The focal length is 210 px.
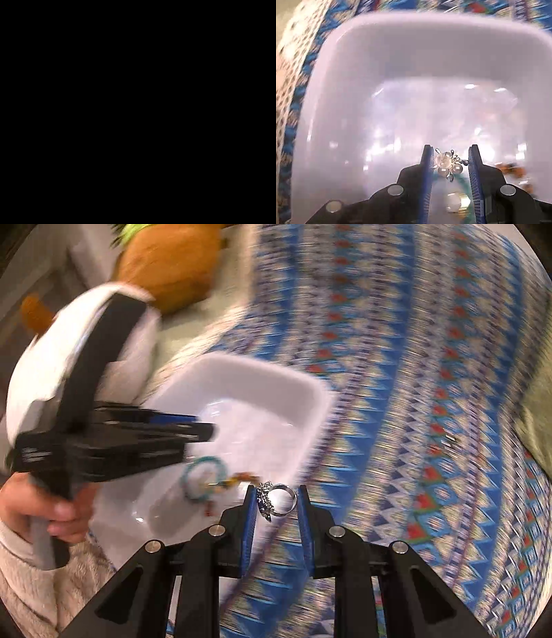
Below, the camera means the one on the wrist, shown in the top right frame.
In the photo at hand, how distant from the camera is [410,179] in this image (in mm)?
88

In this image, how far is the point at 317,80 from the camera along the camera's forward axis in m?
0.13

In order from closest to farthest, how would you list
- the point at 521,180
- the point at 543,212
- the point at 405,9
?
the point at 543,212
the point at 521,180
the point at 405,9

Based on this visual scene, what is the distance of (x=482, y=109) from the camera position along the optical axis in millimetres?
193

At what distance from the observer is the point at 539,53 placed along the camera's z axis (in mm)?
151

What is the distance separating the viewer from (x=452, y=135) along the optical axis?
0.19m

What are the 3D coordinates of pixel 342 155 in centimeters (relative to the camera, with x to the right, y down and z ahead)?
(-5.7, 3.4, 15.3)

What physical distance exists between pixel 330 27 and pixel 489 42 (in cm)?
16.3

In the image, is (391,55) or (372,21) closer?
(372,21)

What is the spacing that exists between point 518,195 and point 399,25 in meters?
0.15

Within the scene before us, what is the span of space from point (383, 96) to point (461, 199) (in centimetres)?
12.1

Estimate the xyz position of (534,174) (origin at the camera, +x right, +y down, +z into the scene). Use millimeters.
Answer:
(110, 61, 161)

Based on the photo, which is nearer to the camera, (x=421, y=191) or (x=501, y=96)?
(x=421, y=191)

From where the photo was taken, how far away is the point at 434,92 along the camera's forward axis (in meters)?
0.20

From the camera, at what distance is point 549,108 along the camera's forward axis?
15.0 centimetres

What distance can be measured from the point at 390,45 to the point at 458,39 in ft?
0.19

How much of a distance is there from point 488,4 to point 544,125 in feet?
0.58

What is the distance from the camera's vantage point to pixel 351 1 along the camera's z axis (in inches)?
8.44

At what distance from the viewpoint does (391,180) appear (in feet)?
0.57

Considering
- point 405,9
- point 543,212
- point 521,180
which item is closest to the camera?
point 543,212

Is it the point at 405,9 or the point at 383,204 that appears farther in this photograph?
the point at 405,9

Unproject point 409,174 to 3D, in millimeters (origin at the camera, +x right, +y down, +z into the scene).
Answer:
(-3, 29, 92)
